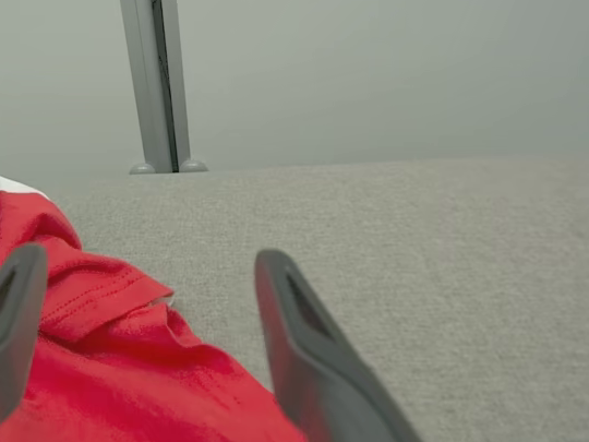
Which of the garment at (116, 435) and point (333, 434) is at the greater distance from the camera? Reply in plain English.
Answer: Of the garment at (116, 435) and point (333, 434), the camera is farther from the garment at (116, 435).
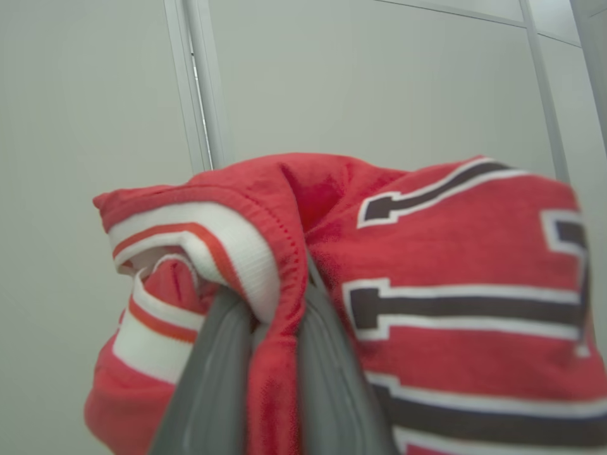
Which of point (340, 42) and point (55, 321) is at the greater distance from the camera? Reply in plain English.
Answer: Of point (340, 42) and point (55, 321), the camera is farther from point (340, 42).
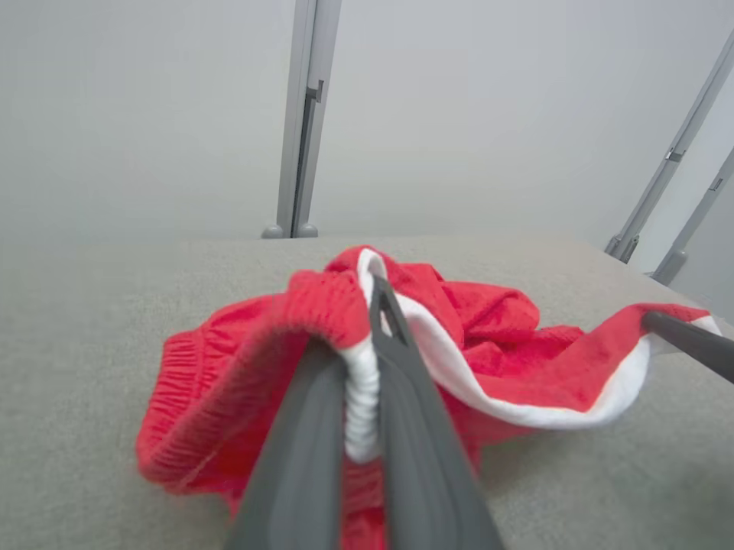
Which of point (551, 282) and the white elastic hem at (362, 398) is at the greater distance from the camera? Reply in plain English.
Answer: Of point (551, 282) and the white elastic hem at (362, 398), the camera is farther from point (551, 282).
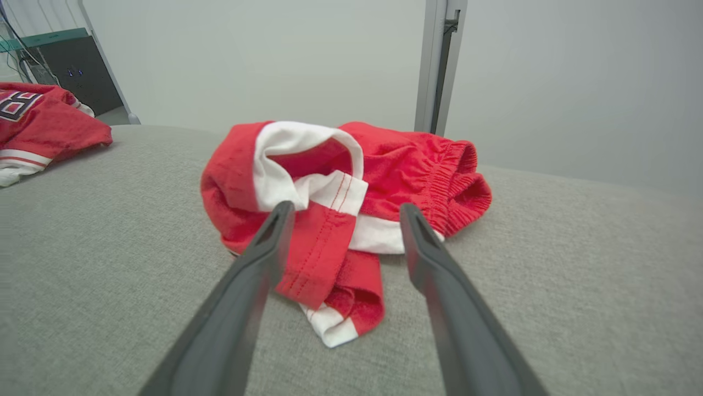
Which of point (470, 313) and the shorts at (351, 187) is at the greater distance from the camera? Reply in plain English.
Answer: Of point (470, 313) and the shorts at (351, 187), the camera is farther from the shorts at (351, 187).
